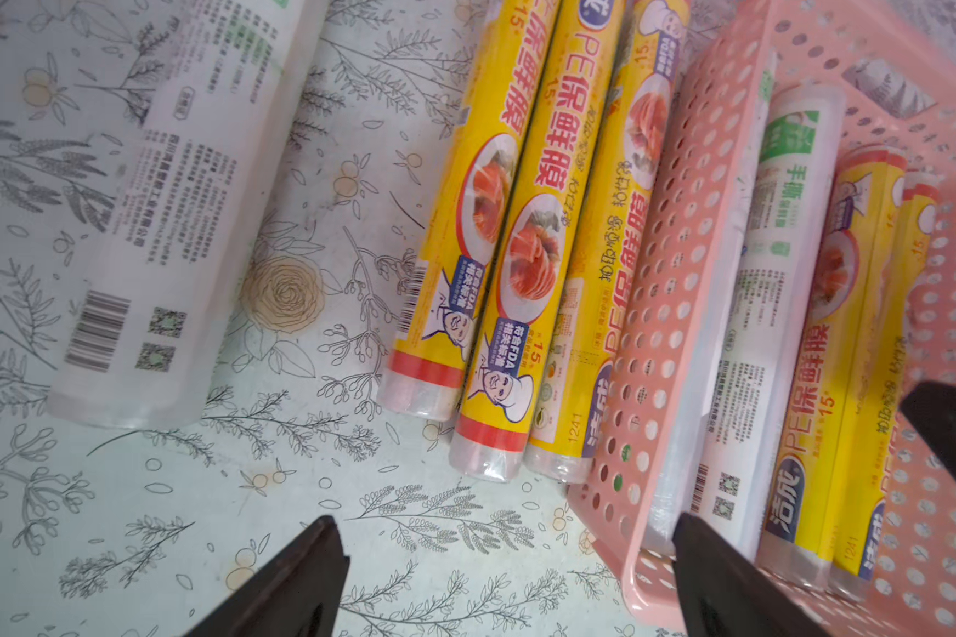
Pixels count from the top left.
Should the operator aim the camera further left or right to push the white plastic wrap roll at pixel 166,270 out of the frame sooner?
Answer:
Right
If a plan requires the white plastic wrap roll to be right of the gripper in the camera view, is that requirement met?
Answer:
No
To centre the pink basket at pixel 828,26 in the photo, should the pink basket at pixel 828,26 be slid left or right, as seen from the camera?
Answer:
Left
